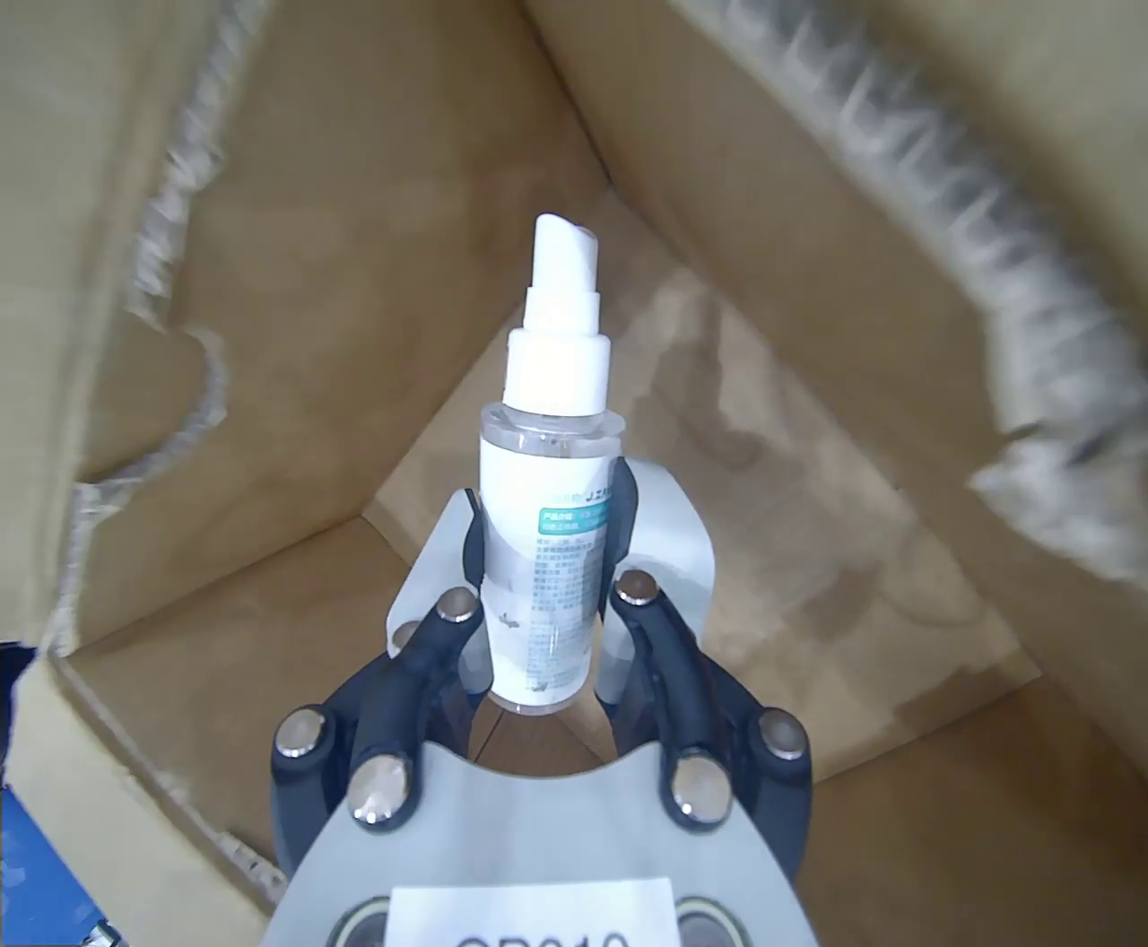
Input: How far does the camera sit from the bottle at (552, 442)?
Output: I'd estimate 0.101 meters.
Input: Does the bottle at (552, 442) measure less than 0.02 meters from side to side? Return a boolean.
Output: false
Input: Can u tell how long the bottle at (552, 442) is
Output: My estimate is 0.129 meters.
